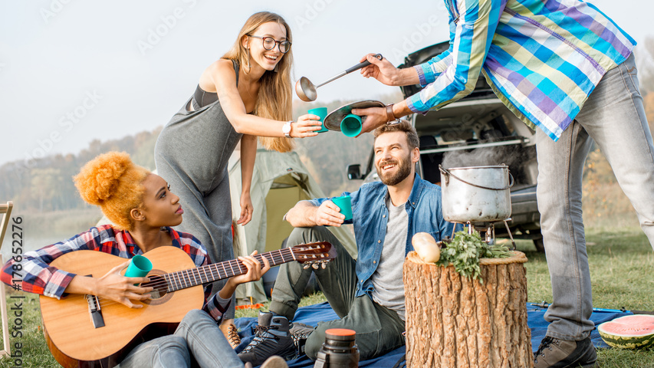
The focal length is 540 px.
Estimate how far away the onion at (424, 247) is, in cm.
230.7
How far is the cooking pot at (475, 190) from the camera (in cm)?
257.2
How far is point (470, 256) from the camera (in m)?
2.293
